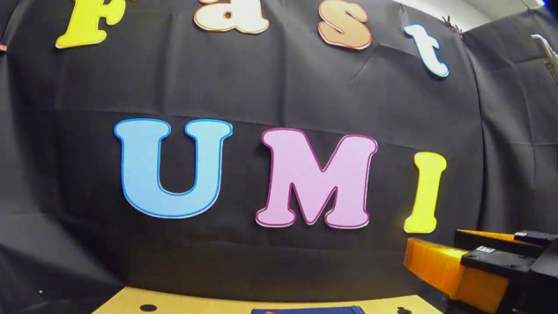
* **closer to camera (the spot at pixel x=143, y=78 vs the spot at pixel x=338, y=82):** The spot at pixel x=143, y=78
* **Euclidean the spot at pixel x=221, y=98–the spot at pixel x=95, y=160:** 43.2 cm
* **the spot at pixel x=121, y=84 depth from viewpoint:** 73.1 cm
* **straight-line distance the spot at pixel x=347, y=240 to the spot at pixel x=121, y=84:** 88.4 cm
